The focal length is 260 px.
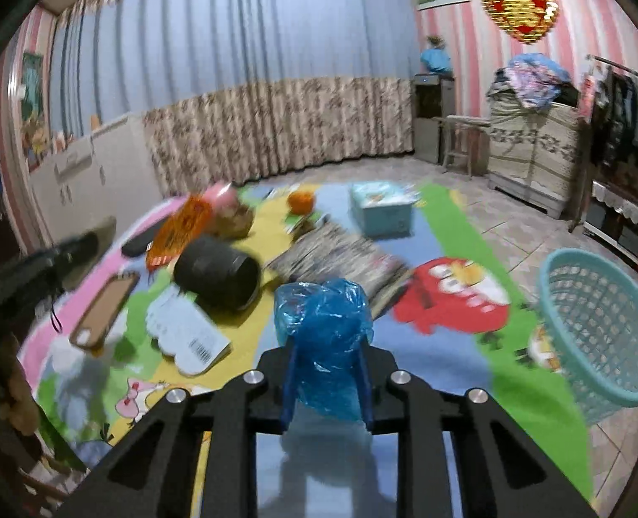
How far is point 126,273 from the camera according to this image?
0.320 metres

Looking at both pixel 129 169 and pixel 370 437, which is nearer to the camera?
pixel 370 437

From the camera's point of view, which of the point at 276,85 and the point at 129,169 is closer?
the point at 129,169

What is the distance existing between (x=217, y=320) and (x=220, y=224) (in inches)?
6.69

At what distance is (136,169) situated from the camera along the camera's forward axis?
4.402 ft

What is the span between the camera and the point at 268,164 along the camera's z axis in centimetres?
233.3

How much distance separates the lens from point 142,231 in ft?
1.400

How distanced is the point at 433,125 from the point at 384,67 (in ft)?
2.748

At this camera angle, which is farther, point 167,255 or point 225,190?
point 225,190

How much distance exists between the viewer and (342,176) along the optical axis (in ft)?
7.248

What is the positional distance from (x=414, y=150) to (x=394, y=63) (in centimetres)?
109.5

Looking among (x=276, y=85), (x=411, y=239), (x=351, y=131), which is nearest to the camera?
(x=411, y=239)

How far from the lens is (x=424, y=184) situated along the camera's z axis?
1.627ft

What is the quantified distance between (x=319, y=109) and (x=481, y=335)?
2575mm

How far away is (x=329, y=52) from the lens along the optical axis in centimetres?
193.2

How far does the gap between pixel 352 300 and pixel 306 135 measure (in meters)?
2.557

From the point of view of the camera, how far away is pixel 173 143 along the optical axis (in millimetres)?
1837

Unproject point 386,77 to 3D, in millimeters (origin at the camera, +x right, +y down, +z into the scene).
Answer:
(721, -1976, 2226)

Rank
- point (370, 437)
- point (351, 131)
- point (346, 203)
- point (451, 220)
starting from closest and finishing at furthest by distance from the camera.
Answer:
point (370, 437), point (451, 220), point (346, 203), point (351, 131)

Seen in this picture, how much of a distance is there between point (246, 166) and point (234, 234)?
2141 millimetres

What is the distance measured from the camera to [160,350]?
0.205 metres

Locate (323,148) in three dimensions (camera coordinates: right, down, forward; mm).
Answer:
(38, -1137, 2482)

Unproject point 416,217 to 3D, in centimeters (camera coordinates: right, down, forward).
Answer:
(15.0, -6.5, 37.7)
